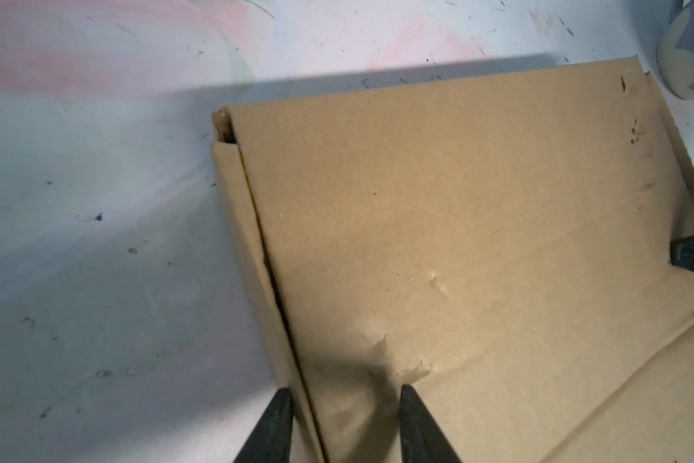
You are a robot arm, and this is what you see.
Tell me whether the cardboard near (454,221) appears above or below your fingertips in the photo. above
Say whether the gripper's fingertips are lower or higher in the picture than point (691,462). higher
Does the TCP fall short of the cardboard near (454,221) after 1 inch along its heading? yep
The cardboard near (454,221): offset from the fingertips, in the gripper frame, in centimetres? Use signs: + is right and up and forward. +5.1, +3.9, +5.1
